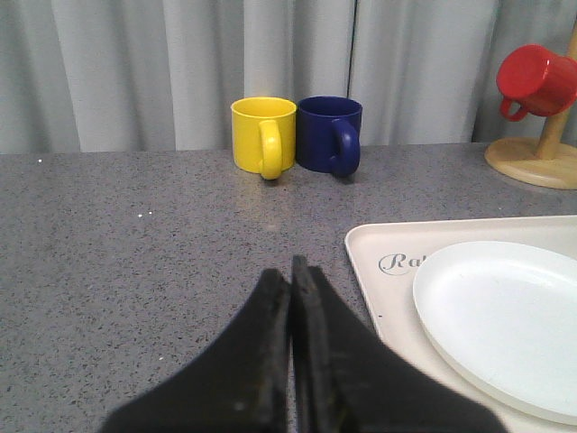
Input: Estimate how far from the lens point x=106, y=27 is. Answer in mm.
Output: Its depth is about 583 millimetres.
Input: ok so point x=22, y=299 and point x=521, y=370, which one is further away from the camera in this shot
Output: Farther: point x=22, y=299
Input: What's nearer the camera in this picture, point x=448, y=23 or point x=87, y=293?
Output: Point x=87, y=293 is closer to the camera.
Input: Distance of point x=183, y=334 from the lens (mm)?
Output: It's roughly 347 millimetres from the lens.
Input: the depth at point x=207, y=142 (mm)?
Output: Depth: 668 millimetres.
